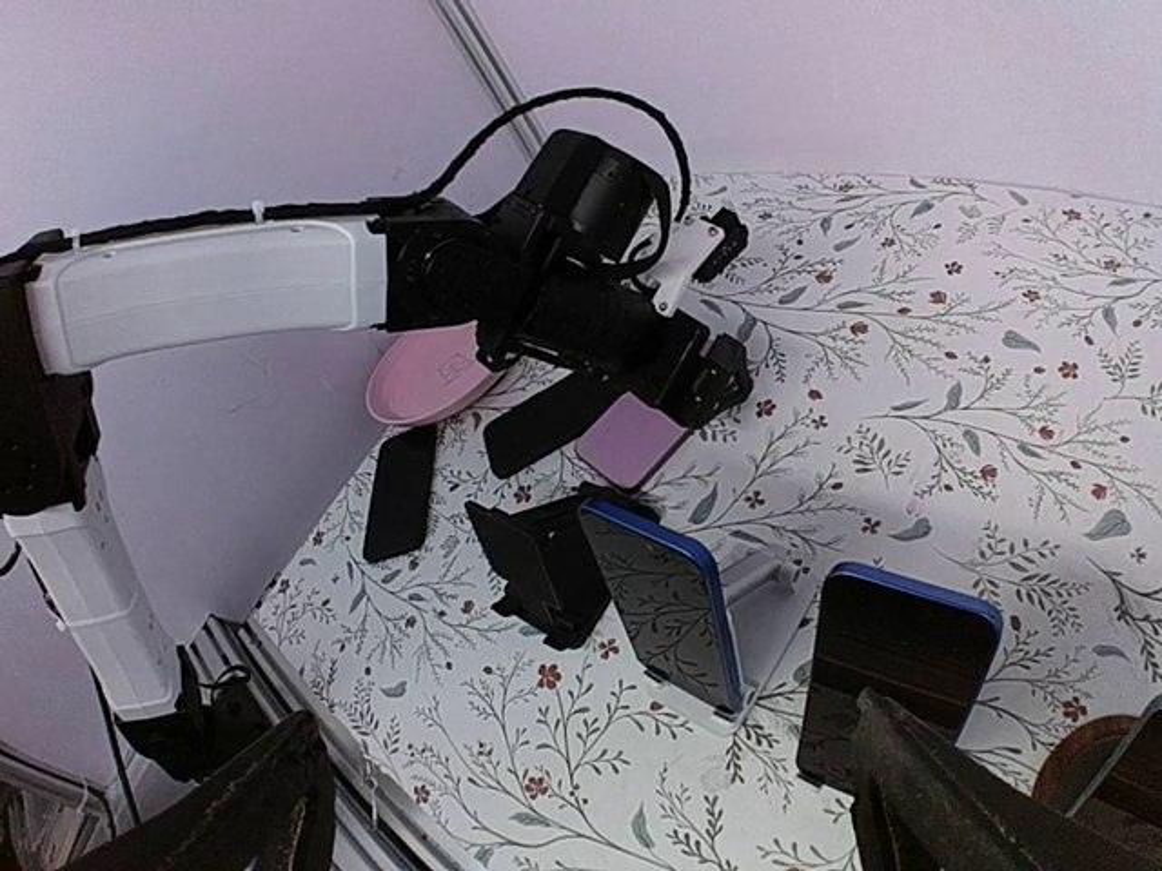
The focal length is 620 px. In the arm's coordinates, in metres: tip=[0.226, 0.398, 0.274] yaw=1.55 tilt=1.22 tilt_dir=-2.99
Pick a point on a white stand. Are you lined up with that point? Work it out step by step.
White stand: at (768, 606)
Going straight down, the gripper lands at: (806, 828)
Error right in the picture ≈ -0.002 m
Error up in the picture ≈ 0.137 m
Picture right, in the arm's axes = (cos(yaw), sin(yaw)) = (cos(1.55), sin(1.55)) = (0.021, 1.000)
Picture up, in the arm's axes = (-sin(yaw), cos(yaw)) = (-1.000, 0.021)
Move = error right * picture right + error up * picture up = -0.002 * (0.021, 1.000) + 0.137 * (-1.000, 0.021) = (-0.137, 0.001) m
Target = tip + move = (0.226, 0.398) + (-0.137, 0.001) = (0.089, 0.399) m
Distance to move = sqrt((-0.137)^2 + 0.001^2) = 0.137 m
Lined up (within 0.02 m)? 0.137 >= 0.02, so no
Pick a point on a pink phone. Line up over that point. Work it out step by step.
Pink phone: at (630, 440)
Going straight down, the gripper lands at: (806, 828)
Error right in the picture ≈ -0.081 m
Error up in the picture ≈ 0.302 m
Picture right, in the arm's axes = (cos(yaw), sin(yaw)) = (cos(1.55), sin(1.55)) = (0.021, 1.000)
Picture up, in the arm's axes = (-sin(yaw), cos(yaw)) = (-1.000, 0.021)
Move = error right * picture right + error up * picture up = -0.081 * (0.021, 1.000) + 0.302 * (-1.000, 0.021) = (-0.304, -0.075) m
Target = tip + move = (0.226, 0.398) + (-0.304, -0.075) = (-0.078, 0.323) m
Distance to move = sqrt((-0.304)^2 + (-0.075)^2) = 0.313 m
Lined up to begin with (within 0.02 m)? 0.313 >= 0.02, so no
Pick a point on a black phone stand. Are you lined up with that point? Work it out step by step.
Black phone stand: at (538, 548)
Going straight down, the gripper lands at: (806, 828)
Error right in the picture ≈ -0.110 m
Error up in the picture ≈ 0.161 m
Picture right, in the arm's axes = (cos(yaw), sin(yaw)) = (cos(1.55), sin(1.55)) = (0.021, 1.000)
Picture up, in the arm's axes = (-sin(yaw), cos(yaw)) = (-1.000, 0.021)
Move = error right * picture right + error up * picture up = -0.110 * (0.021, 1.000) + 0.161 * (-1.000, 0.021) = (-0.163, -0.107) m
Target = tip + move = (0.226, 0.398) + (-0.163, -0.107) = (0.063, 0.291) m
Distance to move = sqrt((-0.163)^2 + (-0.107)^2) = 0.195 m
Lined up (within 0.02 m)? 0.195 >= 0.02, so no
